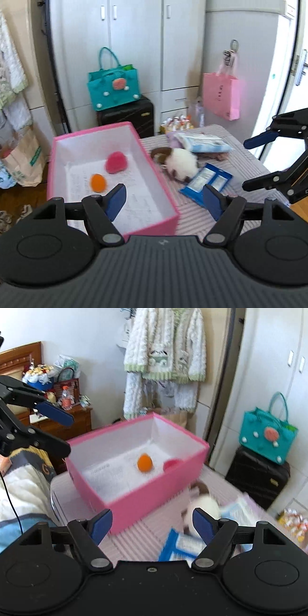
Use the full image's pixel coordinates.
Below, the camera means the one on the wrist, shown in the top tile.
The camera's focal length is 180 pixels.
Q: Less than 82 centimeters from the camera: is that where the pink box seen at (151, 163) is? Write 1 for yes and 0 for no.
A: 1
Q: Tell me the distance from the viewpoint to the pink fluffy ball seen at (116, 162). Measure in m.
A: Roughly 0.452 meters.
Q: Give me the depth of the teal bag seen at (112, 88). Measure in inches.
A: I'd estimate 37.3 inches.
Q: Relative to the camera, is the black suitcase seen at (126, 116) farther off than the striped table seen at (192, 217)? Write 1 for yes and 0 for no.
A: 1
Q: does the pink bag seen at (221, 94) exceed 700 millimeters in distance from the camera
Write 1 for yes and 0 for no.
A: 1
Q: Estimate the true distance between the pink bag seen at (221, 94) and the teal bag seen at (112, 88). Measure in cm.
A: About 67.7 centimeters, straight-line.
